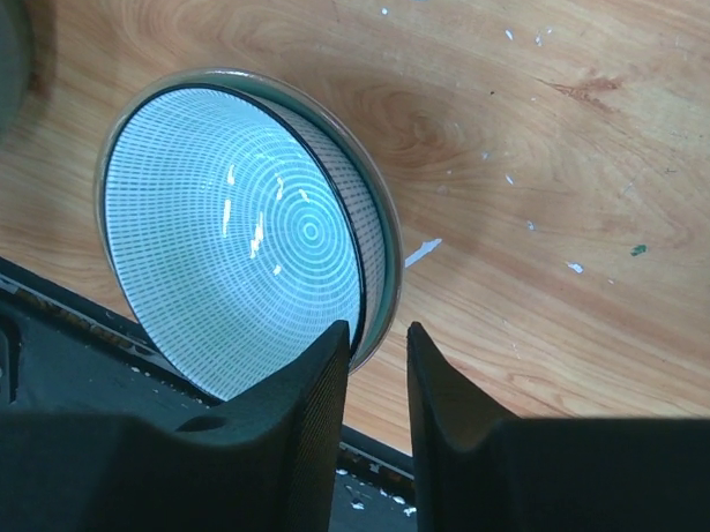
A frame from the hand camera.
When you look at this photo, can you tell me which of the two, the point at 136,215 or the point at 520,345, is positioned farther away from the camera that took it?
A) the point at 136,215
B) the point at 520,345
B
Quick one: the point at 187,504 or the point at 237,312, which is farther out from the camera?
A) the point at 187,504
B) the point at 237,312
B
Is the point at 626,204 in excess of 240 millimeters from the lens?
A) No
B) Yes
A
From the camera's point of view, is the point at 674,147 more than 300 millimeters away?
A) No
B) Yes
A
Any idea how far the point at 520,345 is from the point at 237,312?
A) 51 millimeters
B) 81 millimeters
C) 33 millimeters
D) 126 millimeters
D
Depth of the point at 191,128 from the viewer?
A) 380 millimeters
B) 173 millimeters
B
